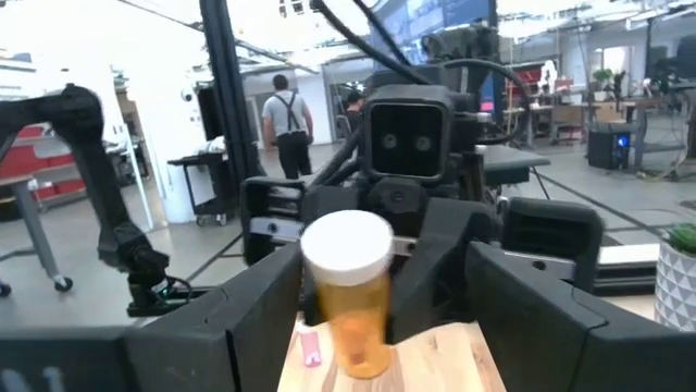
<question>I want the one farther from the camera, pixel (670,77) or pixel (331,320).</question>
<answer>Pixel (670,77).</answer>
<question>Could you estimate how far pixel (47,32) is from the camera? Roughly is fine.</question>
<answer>408 centimeters.</answer>
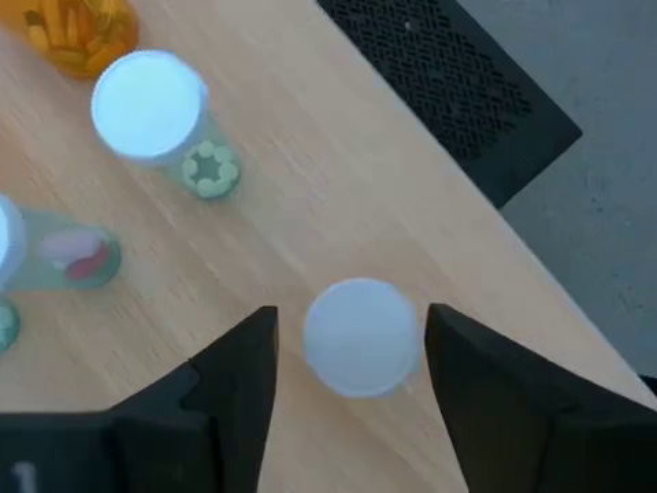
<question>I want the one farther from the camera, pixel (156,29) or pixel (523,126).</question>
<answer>Pixel (523,126).</answer>
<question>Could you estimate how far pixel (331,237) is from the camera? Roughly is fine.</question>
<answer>16 centimeters.</answer>
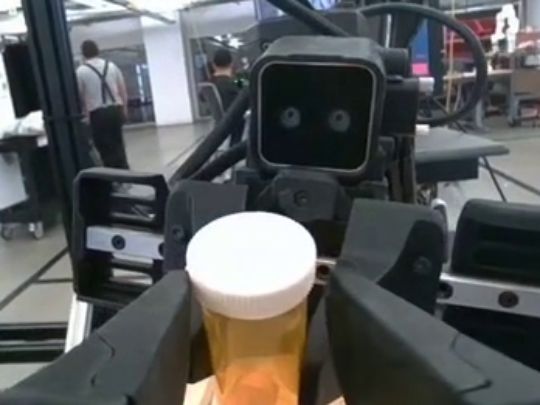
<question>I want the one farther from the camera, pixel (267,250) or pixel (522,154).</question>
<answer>Pixel (522,154).</answer>
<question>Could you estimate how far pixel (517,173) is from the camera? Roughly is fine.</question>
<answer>457 centimeters.</answer>
